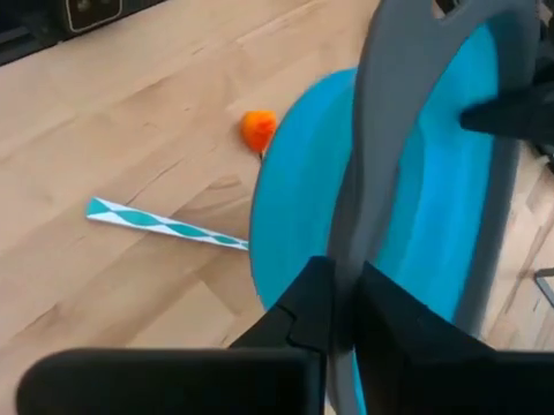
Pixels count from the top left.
In terms of distance to the camera, between the spot at pixel (255, 91) and the spot at pixel (154, 240) the larger belongs to the spot at pixel (255, 91).
In terms of distance to the camera, between the spot at pixel (517, 268) and the spot at pixel (148, 131) the larger belongs to the spot at pixel (517, 268).
Along the camera's viewing axis, the spot at pixel (201, 344) is 11.1 inches out.
In the real scene, the spot at pixel (154, 240) and the spot at pixel (517, 268) are separated by 17.1 inches, point to point.
